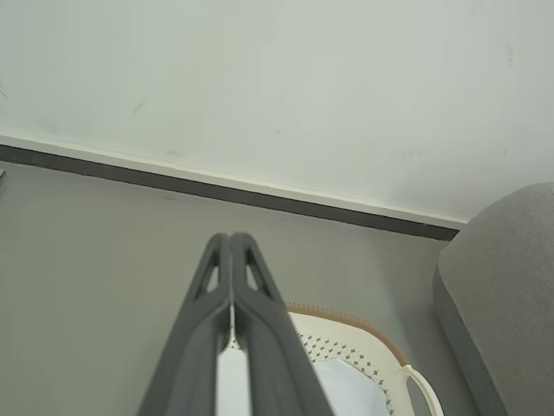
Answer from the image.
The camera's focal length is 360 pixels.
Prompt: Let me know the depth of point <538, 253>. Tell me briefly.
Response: Looking through the camera, point <538, 253> is about 55 cm away.

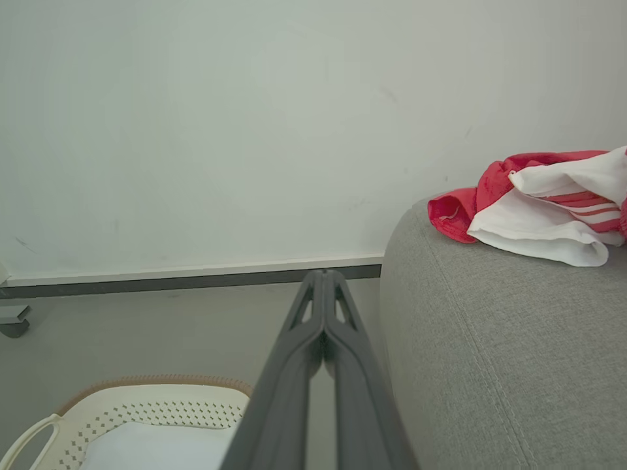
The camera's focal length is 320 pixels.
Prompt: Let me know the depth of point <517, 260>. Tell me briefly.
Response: Looking through the camera, point <517, 260> is about 28 cm away.

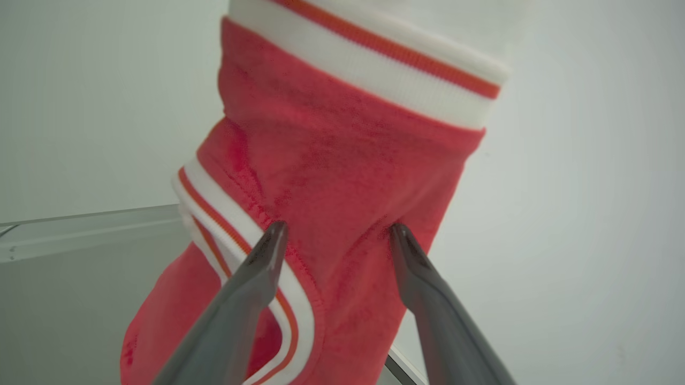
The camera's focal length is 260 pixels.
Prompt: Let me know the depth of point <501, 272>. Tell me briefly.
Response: Looking through the camera, point <501, 272> is about 54 cm away.

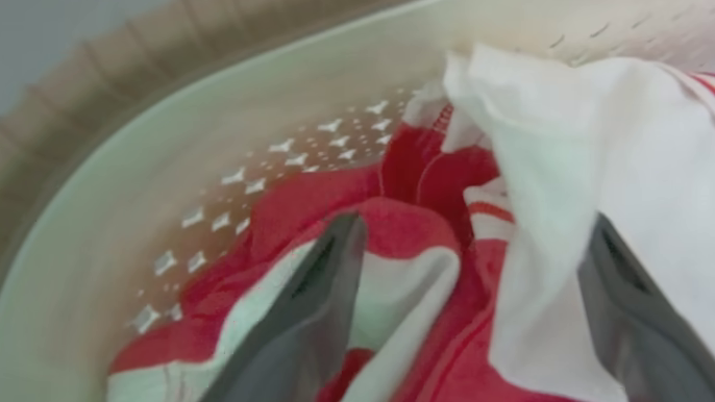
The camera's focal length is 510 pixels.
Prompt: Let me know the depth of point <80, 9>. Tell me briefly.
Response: Looking through the camera, point <80, 9> is about 25 cm away.

